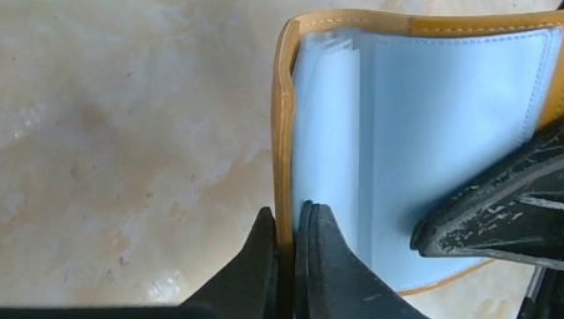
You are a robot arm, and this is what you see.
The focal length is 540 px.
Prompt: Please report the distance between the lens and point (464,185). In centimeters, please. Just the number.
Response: 17.1

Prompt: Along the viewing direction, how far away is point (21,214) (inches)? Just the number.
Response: 7.4

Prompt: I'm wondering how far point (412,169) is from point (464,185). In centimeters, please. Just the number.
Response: 2.2

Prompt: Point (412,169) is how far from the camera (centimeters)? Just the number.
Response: 16.2

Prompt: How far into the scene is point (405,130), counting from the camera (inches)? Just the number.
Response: 6.1

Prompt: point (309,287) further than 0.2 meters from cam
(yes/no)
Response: no

